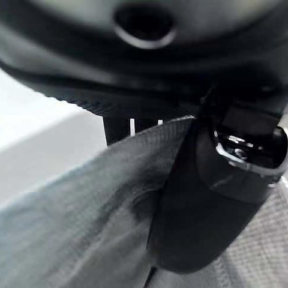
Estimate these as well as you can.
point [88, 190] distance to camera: 9 cm
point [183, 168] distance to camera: 7 cm
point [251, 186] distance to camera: 6 cm
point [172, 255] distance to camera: 8 cm
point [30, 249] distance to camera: 10 cm
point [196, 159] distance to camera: 6 cm
